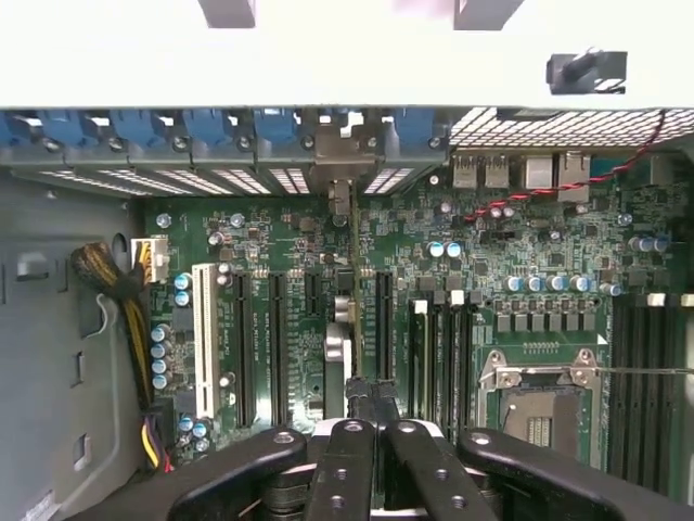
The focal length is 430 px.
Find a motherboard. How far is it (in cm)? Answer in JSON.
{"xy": [485, 314], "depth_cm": 25.5}
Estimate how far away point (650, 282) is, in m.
0.257
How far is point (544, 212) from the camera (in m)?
0.253
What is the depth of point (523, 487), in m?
0.092
